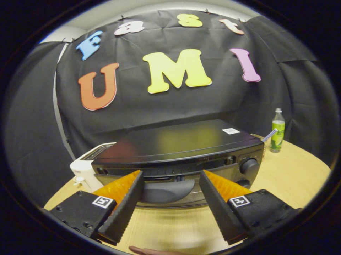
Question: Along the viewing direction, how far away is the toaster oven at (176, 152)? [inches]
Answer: 6.8in

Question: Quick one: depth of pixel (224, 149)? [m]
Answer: 0.153m

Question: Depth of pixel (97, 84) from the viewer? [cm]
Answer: 55.0cm

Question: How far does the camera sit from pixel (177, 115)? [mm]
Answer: 555mm

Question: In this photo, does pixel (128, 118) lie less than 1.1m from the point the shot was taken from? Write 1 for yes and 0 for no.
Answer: 1

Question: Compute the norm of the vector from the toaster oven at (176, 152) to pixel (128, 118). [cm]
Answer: 46.2cm

